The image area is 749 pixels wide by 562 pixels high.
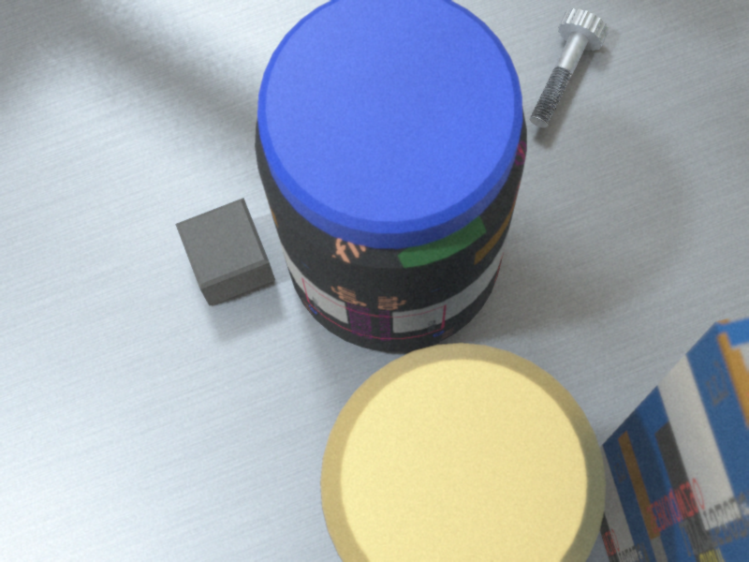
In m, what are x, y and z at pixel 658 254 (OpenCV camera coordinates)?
(0.083, -0.008, 0.399)

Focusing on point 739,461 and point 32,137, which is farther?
point 32,137

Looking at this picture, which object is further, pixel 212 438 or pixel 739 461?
pixel 212 438

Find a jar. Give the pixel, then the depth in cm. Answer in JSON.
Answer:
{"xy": [391, 166], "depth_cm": 28.9}

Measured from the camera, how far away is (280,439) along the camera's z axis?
1.269 ft

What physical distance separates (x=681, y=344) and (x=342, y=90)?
0.149 metres

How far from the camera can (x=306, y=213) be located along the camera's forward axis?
0.294 meters

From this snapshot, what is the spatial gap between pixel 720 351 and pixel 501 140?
0.088 meters

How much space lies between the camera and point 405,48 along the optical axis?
29.6 centimetres

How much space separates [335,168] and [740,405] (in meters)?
0.109

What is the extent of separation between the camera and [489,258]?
0.336 metres

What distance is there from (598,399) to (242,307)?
0.106m

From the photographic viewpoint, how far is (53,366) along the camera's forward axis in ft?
1.292

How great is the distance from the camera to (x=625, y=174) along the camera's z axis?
0.406 metres

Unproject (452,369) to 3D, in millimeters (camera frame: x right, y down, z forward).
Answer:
(15, 17, 255)

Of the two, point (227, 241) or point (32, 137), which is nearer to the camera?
point (227, 241)

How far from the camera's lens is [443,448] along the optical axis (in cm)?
25.1

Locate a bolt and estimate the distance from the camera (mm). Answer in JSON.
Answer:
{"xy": [578, 39], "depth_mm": 407}

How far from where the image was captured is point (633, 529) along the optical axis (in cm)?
32.8
